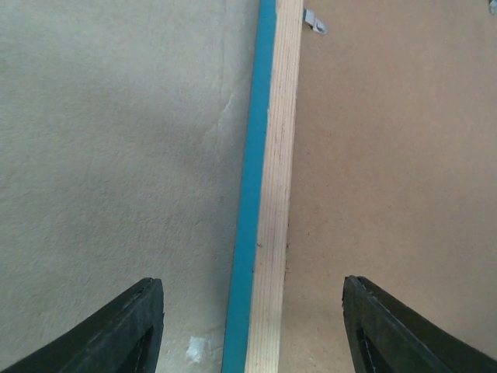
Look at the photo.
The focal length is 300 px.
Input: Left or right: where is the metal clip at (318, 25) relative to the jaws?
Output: right
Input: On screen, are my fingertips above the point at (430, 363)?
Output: yes
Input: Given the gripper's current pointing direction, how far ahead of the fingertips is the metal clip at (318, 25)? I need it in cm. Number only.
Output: 10.7
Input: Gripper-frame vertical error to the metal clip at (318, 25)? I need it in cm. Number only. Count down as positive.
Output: -8.0
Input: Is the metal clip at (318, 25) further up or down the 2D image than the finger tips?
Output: up
